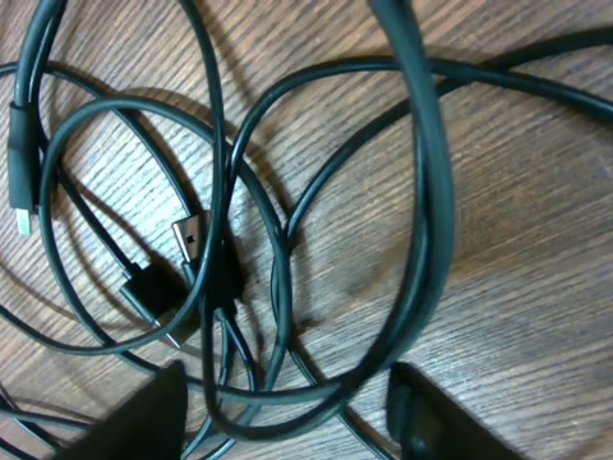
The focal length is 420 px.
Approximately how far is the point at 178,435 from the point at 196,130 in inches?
3.16

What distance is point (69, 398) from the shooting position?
191 mm

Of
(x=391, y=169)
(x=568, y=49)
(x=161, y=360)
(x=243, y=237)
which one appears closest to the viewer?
(x=568, y=49)

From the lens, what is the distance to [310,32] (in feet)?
0.35

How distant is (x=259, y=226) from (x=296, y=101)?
0.128ft

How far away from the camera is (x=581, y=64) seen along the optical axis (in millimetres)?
89

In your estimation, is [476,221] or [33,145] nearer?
[476,221]

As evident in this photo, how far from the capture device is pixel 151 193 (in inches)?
5.44

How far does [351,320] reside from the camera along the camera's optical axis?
0.415ft

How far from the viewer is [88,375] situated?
0.592 ft

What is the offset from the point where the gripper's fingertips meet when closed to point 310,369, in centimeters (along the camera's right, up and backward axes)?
(0.5, -1.2, -4.2)

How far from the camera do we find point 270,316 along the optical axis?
136 millimetres

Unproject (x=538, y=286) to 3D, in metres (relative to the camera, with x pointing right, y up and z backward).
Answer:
(0.058, -0.014, -0.106)

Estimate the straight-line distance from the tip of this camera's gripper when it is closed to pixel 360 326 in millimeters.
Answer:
37

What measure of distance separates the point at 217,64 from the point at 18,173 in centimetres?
8.7

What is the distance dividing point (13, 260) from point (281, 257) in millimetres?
132

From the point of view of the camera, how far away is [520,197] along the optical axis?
3.97 inches

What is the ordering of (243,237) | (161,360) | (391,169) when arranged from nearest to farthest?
(391,169) < (243,237) < (161,360)

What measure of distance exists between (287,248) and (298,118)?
0.123 ft

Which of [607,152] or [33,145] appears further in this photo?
[33,145]

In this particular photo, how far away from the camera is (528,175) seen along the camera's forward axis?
0.325ft

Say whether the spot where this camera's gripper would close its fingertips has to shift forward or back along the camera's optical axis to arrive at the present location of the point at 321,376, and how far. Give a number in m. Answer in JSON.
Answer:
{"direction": "forward", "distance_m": 0.042}

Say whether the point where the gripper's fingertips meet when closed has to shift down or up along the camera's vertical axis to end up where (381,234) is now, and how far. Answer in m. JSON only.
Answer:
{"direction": "up", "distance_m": 0.033}

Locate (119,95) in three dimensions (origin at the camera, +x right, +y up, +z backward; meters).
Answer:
(-0.060, 0.043, -0.131)

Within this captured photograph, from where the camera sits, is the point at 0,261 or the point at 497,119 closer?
the point at 497,119

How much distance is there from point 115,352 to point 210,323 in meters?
0.05

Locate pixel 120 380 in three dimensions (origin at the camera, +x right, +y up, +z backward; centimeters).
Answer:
(-7.9, -6.4, -17.4)
